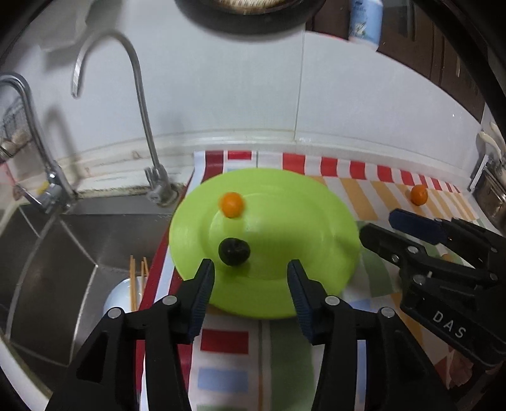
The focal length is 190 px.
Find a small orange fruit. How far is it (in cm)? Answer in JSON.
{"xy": [231, 203], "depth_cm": 22.6}
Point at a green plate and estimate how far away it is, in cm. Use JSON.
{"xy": [292, 217], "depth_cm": 24.2}
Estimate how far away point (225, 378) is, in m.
0.116
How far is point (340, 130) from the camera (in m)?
0.311
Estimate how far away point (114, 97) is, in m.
0.244
